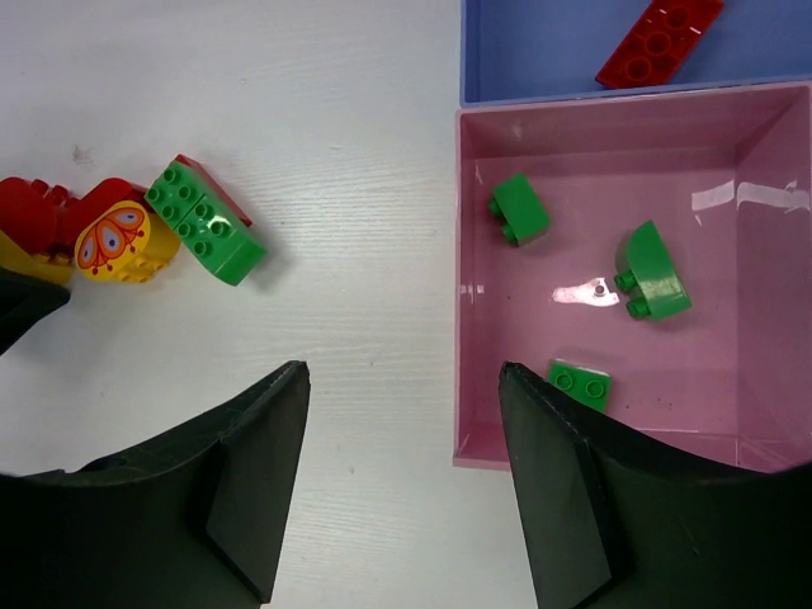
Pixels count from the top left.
1. Moving forward 3 in along where it's aimed, does the hand stay short of the pink container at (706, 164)? (yes/no)
yes
2. Moving forward 5 in along where it's aimed, does the hand stay short of the small red plastic brick at (664, 37)? (yes/no)
yes
3. Moving forward 3 in along where it's aimed, does the hand stay short of the green brick at (585, 386)? (yes/no)
no
